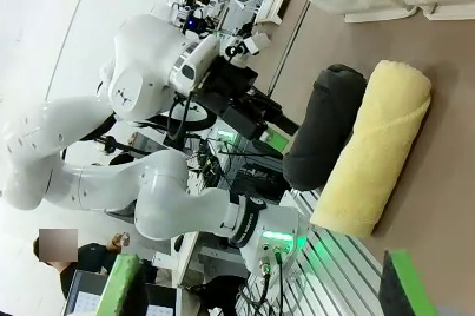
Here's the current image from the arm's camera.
**Question:** What's the actual width across the towels?
A. 28 mm
B. 74 mm
C. 45 mm
**Answer:** B

**Question:** How far does the towels extend at its longest?
A. 214 mm
B. 465 mm
C. 1013 mm
D. 2204 mm
**Answer:** A

**Question:** So how far away from us is the towels in this picture?
A. 263 mm
B. 485 mm
C. 143 mm
**Answer:** B

